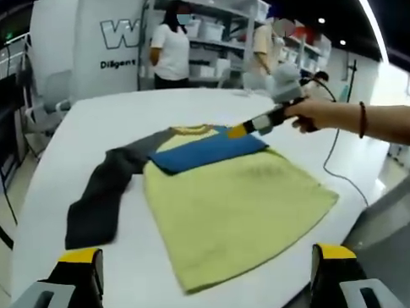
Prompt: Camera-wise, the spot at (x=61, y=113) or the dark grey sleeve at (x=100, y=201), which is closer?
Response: dark grey sleeve at (x=100, y=201)

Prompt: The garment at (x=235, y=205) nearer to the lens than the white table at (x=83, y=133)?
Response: Yes

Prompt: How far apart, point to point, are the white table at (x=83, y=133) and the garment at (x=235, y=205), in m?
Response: 0.515

